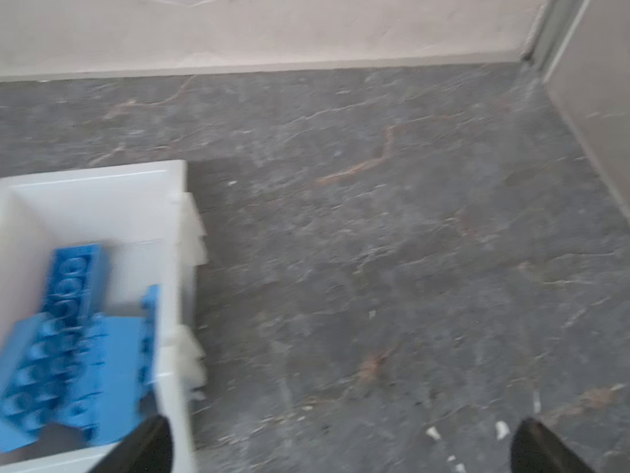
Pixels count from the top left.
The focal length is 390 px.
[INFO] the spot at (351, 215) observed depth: 35 centimetres.
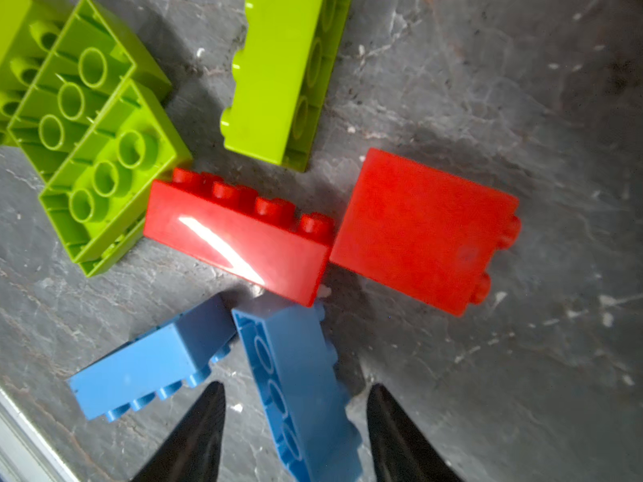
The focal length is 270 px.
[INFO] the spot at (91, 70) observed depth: 10 centimetres.
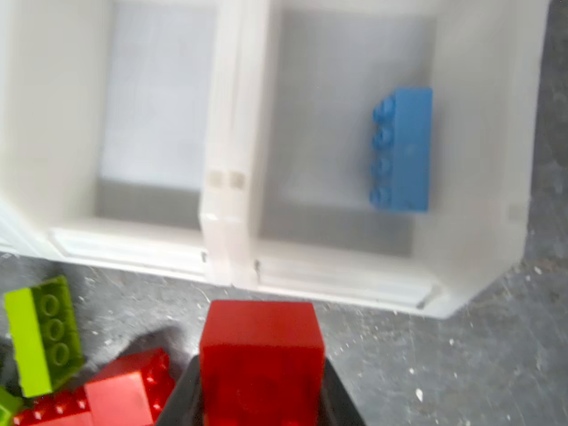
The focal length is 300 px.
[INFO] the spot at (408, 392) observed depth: 21 centimetres.
